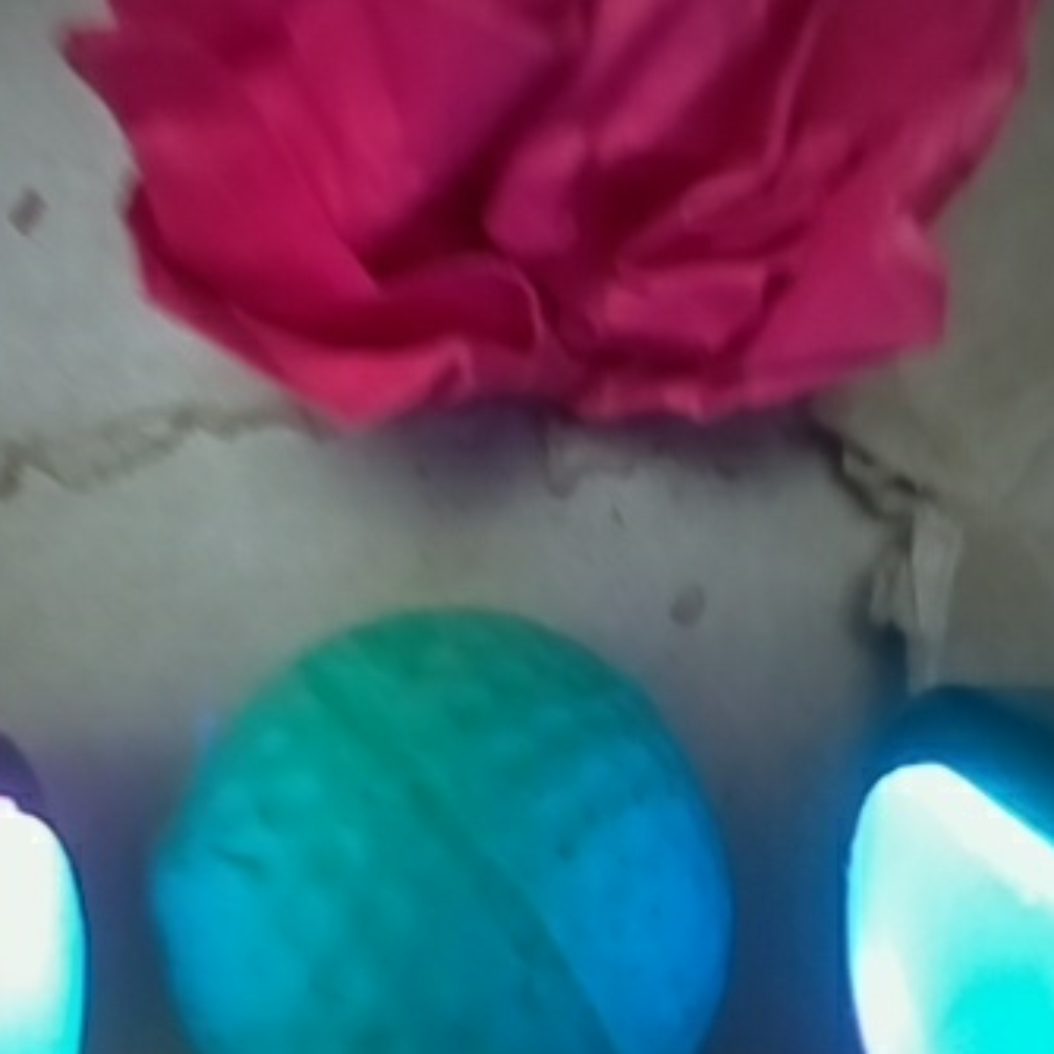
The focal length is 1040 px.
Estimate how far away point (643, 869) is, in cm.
6.1
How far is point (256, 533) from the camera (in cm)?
9.3
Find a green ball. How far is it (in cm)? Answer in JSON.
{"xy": [442, 888], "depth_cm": 5.8}
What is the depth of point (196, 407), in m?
0.09
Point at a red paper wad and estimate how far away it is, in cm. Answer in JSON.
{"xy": [589, 117], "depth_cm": 5.8}
